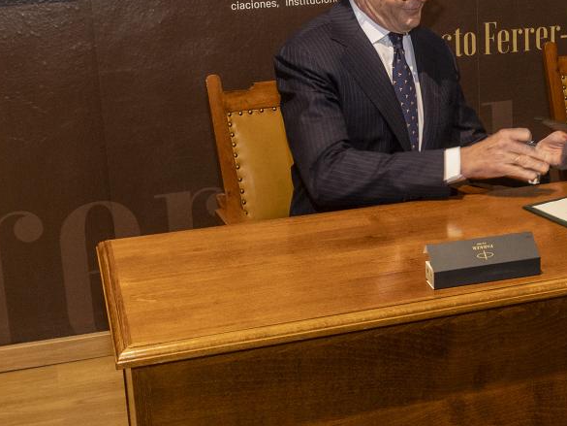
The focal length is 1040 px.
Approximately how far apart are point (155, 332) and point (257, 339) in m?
0.16

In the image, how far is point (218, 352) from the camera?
5.55 ft

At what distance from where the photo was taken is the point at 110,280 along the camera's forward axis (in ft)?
6.53

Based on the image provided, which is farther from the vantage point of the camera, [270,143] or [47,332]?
[47,332]

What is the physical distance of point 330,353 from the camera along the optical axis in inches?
68.8

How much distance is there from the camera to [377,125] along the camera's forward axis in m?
2.62

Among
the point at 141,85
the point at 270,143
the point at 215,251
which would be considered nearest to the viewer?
the point at 215,251

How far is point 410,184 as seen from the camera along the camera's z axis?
7.89ft

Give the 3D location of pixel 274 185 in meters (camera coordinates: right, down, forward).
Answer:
(-0.02, -0.08, 3.00)

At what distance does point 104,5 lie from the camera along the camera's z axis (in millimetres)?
3527

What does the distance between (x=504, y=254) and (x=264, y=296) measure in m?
0.42

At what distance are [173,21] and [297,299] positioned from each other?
77.3 inches

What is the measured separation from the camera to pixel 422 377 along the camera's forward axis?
180 cm

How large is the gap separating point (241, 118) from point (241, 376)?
138 cm

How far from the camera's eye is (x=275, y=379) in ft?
5.71

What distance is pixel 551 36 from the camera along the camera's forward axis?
12.4ft

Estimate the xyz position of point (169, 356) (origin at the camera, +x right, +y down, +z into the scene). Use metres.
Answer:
(-0.17, 0.22, 1.67)

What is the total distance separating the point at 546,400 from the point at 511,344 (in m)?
0.14

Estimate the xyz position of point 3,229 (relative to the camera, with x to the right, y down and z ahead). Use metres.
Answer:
(-0.92, 0.04, 3.70)

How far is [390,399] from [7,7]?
2222 mm

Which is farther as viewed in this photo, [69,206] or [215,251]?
[69,206]

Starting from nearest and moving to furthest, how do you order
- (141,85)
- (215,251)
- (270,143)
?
(215,251)
(270,143)
(141,85)
